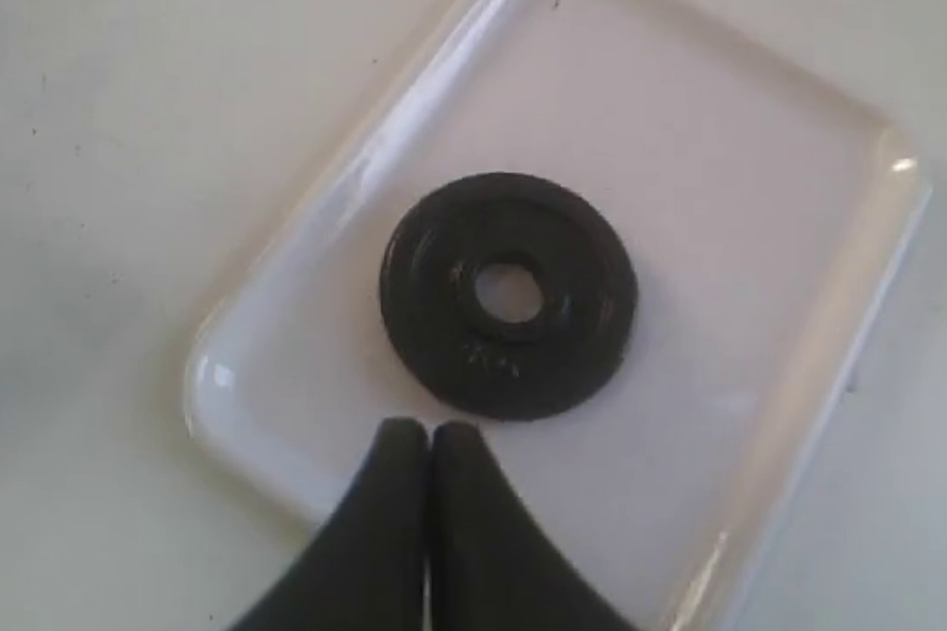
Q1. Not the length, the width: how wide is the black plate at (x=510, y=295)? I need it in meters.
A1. Maybe 0.091 meters.

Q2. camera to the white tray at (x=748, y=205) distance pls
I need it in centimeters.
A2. The depth is 34.2 centimeters.

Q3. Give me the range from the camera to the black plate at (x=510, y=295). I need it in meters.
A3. 0.318 meters or so.

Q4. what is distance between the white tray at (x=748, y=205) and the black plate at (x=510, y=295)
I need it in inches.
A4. Close to 4.1 inches.

